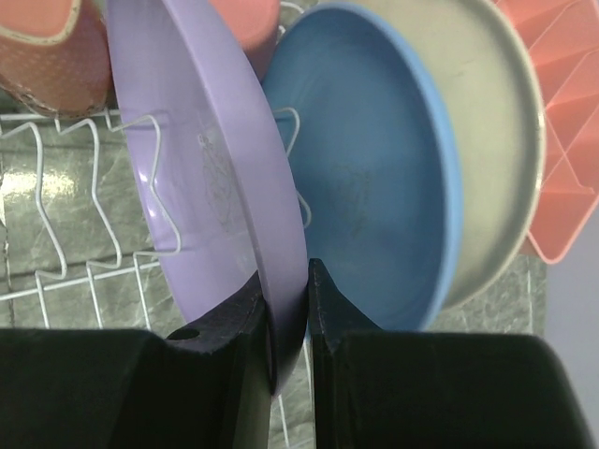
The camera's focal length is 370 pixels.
camera to the surface at x=408, y=97 distance pls
I need it in inches. 6.1
Find the depth of the surface at x=107, y=204. I need it in inches. 10.7
How far off is the surface at x=173, y=291 from the surface at x=465, y=16? I need it in inches. 9.5
Checking: how far is the surface at x=107, y=204 from the surface at x=408, y=97? I need it in inches. 9.0
For the surface at x=173, y=291 and the surface at x=465, y=16, whose distance to the camera is larger? surface at x=173, y=291
